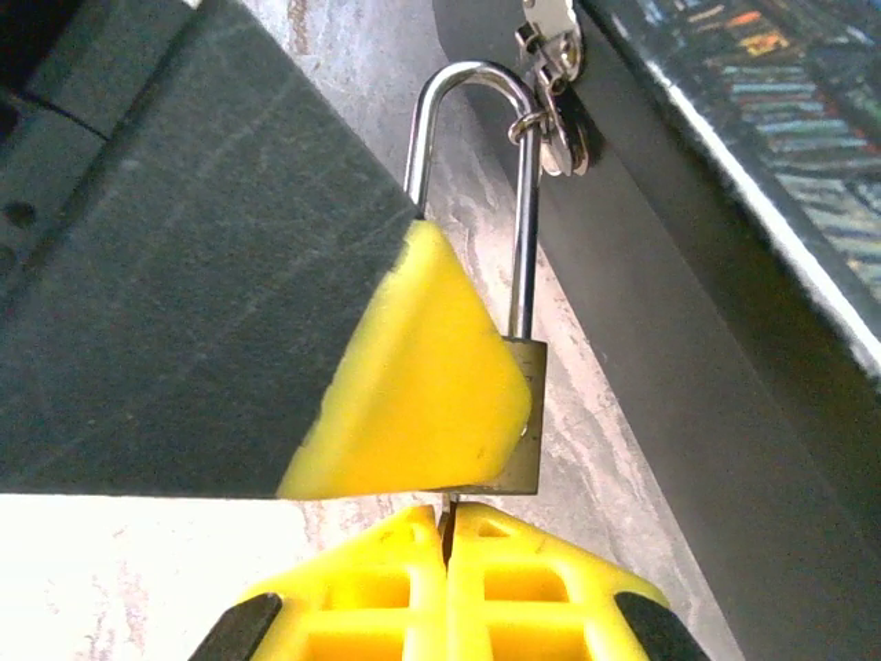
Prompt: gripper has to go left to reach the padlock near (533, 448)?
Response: No

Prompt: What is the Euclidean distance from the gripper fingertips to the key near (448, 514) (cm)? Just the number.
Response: 0.9

